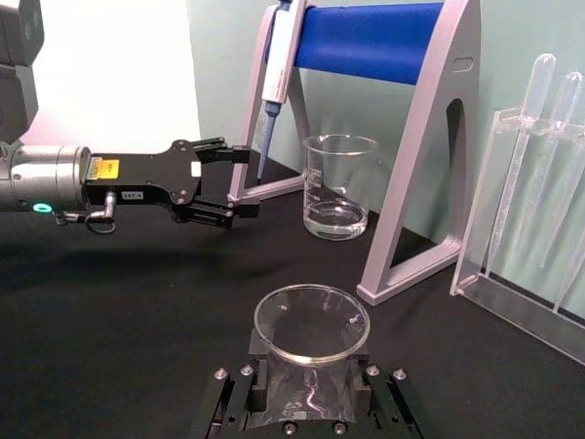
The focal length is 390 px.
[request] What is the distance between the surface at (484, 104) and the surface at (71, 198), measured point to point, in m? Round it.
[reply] 0.41 m
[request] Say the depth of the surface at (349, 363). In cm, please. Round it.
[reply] 14 cm
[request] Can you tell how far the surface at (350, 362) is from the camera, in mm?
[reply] 143 mm
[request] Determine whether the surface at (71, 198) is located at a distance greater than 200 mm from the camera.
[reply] yes
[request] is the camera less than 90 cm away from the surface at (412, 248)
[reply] yes
